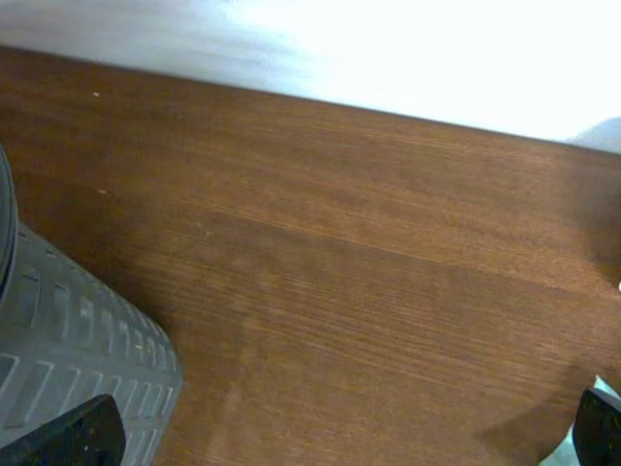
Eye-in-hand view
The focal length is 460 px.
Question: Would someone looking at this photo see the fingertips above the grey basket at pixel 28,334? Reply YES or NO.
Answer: NO

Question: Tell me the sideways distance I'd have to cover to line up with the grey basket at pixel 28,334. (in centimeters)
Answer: left by 13.3 cm

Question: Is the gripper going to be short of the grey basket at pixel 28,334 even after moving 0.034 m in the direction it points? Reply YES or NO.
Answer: YES

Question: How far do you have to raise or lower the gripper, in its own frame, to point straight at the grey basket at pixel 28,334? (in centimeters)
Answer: down by 4.0 cm

